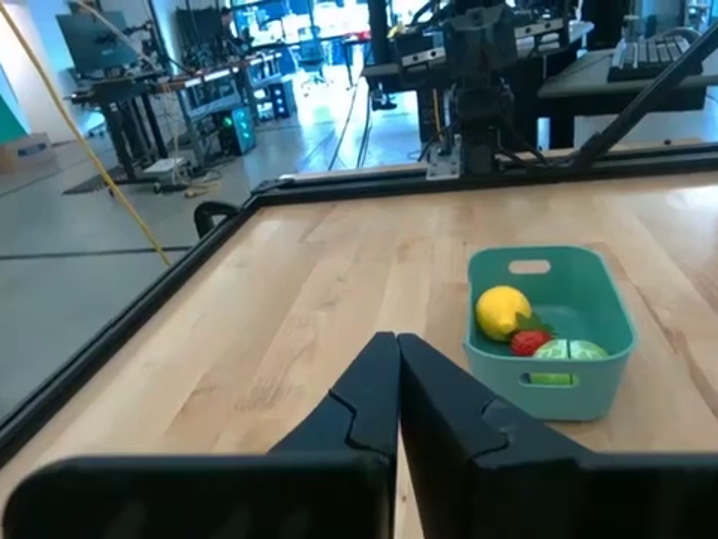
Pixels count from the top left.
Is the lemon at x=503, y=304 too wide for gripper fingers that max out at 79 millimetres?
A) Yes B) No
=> B
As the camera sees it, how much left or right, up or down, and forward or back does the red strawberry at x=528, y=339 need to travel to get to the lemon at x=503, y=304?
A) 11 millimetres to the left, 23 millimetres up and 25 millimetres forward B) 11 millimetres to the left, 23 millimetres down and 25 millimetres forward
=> A
